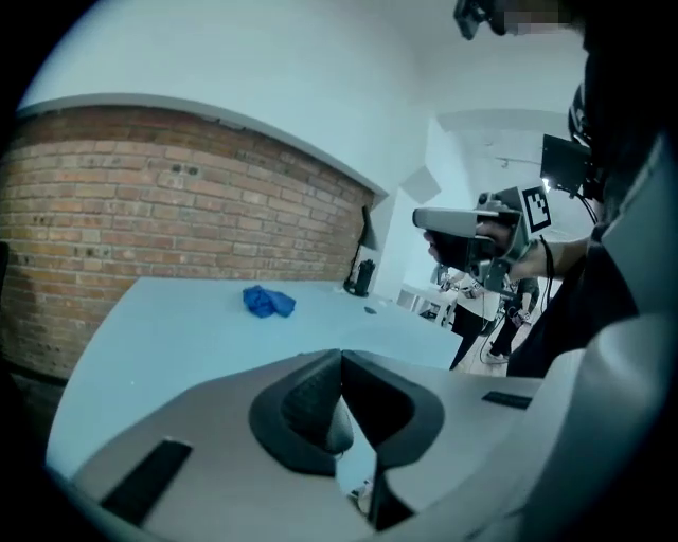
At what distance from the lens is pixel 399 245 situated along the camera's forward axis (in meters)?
1.159

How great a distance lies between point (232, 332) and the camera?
1.189 ft

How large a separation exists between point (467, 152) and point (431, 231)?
11.984ft

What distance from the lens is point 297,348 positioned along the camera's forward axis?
1.269 ft

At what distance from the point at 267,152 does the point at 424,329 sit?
1076 mm

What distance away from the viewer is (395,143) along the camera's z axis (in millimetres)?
901

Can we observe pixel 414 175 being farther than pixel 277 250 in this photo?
Yes

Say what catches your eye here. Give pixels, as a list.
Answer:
- table [181, 318]

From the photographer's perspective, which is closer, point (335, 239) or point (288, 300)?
point (288, 300)

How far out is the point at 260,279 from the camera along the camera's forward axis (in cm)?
75.6

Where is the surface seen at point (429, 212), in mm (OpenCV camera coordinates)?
(103, -67, 164)

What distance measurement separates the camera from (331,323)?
55.4 centimetres

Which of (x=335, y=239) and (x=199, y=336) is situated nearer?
(x=199, y=336)

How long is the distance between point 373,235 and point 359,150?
1.572 feet

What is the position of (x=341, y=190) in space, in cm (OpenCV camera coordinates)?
(1.0, -48.6, 90.4)

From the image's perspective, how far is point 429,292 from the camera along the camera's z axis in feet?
5.082

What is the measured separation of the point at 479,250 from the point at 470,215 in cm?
5.7

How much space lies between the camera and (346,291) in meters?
0.912
